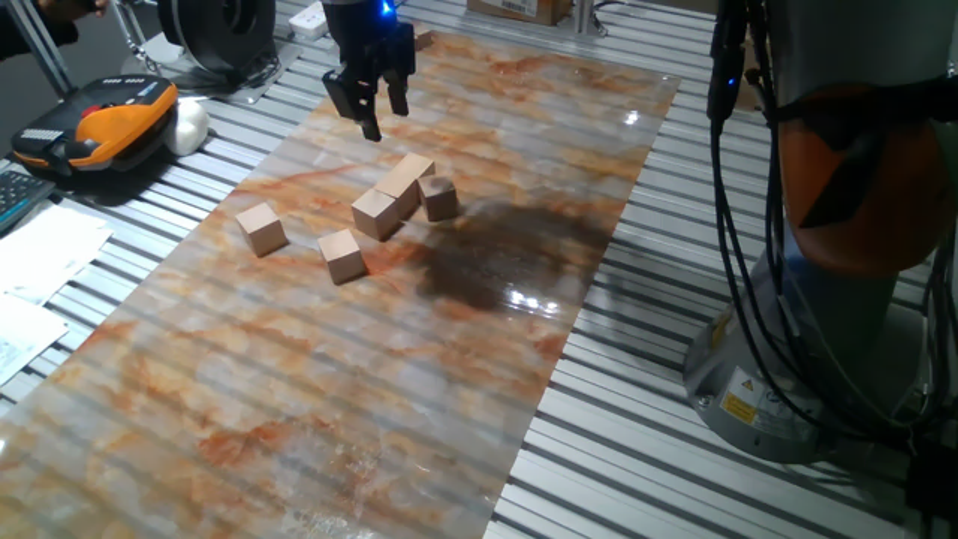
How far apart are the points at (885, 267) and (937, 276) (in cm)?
4.6
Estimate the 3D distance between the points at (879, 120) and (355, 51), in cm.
50.3
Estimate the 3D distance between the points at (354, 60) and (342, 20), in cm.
4.4
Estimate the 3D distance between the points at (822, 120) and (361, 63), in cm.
46.9
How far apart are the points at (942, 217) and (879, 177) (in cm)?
5.5
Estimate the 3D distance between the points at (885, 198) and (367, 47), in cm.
52.2
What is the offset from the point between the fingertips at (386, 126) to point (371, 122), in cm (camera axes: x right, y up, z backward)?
-1.2, -0.3, 4.2
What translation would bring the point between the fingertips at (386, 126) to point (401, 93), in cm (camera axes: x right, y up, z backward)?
2.0, 3.7, 1.2
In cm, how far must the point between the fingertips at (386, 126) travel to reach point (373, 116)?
4.7
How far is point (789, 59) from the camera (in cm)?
49.5
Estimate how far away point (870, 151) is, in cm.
47.2
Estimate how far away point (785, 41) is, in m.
0.49
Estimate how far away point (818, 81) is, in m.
0.48
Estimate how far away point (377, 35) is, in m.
0.72
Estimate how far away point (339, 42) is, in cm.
73.3
